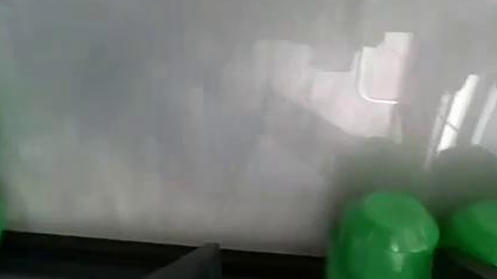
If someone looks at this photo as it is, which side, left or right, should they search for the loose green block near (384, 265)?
right
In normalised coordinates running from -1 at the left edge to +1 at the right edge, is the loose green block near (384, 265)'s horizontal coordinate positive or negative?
positive
